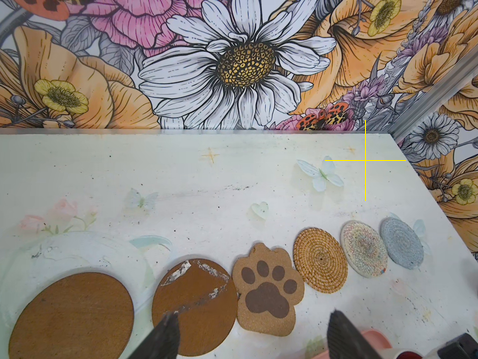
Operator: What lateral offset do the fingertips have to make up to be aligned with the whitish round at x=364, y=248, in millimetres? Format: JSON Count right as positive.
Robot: {"right_mm": 216}
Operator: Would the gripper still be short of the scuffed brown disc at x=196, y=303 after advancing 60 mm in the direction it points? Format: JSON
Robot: {"value": true}
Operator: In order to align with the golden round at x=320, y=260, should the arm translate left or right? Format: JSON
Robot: {"value": "right"}
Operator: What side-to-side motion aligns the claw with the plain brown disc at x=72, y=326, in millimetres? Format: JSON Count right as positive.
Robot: {"right_mm": -199}
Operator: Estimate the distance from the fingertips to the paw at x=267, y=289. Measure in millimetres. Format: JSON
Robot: {"value_mm": 261}
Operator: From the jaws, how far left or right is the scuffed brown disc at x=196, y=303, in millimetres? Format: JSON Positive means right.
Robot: {"right_mm": -74}
